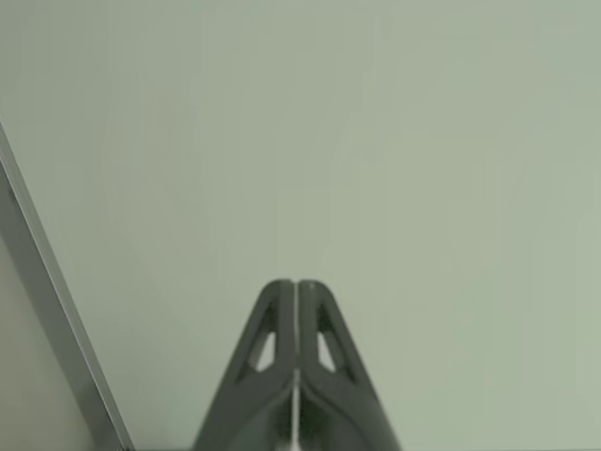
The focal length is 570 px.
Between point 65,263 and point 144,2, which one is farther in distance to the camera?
point 65,263

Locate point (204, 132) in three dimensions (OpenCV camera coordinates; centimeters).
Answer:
(-10.6, -10.5, 64.5)

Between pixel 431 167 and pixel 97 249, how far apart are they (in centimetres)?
43.1

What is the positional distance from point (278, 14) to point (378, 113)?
0.143 m

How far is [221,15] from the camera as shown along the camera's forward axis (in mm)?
584

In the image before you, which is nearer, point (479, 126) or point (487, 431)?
point (479, 126)

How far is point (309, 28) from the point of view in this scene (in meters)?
0.582

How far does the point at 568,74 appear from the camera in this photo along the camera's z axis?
56.8cm

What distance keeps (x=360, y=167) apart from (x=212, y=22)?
8.53 inches

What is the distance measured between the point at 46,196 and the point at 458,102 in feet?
1.635

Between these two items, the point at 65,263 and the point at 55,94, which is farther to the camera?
the point at 65,263

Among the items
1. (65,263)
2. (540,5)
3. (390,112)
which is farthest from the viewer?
(65,263)

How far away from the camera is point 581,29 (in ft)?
1.793

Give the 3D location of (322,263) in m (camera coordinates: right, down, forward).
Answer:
(0.029, 0.046, 0.708)

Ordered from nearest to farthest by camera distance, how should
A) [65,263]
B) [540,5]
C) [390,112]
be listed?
[540,5], [390,112], [65,263]

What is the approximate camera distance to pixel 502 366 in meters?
0.760

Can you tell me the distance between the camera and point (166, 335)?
0.798m

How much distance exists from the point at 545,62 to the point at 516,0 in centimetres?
6.6

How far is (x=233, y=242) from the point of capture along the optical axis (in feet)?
2.339

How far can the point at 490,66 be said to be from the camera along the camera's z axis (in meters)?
0.574

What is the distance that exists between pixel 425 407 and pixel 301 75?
0.502 m

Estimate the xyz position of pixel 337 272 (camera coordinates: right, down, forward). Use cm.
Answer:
(4.8, 5.8, 71.5)

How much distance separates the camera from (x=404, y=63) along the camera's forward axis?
584 mm
